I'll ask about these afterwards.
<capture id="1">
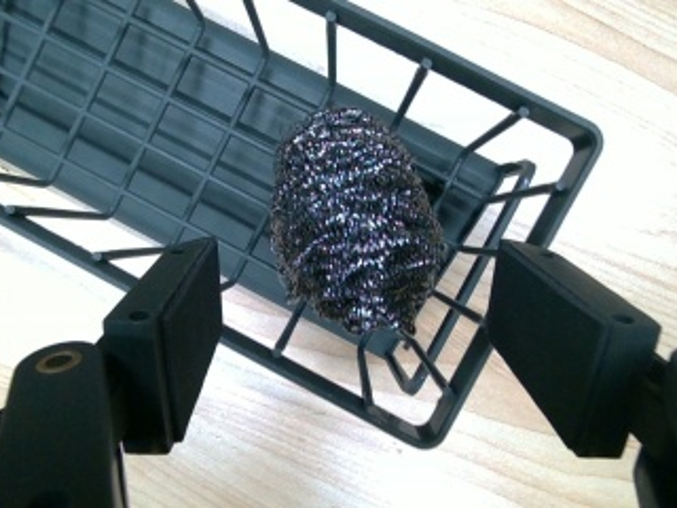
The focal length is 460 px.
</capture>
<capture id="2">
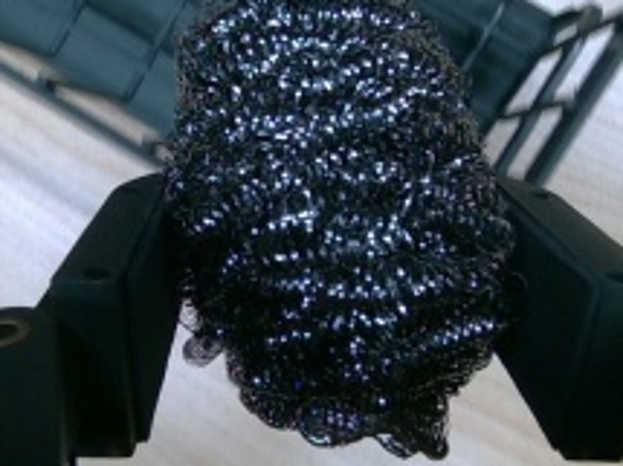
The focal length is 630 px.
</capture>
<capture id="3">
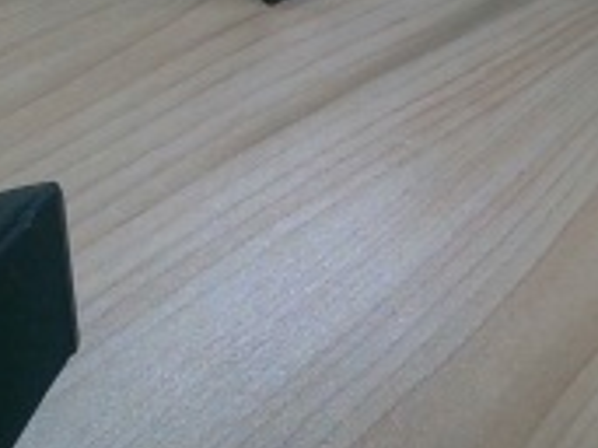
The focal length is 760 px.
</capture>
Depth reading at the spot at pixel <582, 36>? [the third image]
215 mm from the camera.
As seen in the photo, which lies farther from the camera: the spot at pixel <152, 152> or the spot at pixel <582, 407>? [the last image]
That would be the spot at pixel <152, 152>.
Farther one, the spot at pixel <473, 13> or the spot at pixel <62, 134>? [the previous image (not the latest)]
The spot at pixel <62, 134> is the farther one.
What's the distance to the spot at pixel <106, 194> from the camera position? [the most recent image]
I'd estimate 166 mm.
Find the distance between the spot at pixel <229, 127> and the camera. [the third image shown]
About 180 mm from the camera.
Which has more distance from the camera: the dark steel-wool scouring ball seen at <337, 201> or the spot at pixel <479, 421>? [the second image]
That would be the spot at pixel <479, 421>.
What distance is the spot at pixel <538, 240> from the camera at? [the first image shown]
100 mm from the camera.
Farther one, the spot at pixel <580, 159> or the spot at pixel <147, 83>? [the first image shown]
It's the spot at pixel <147, 83>.
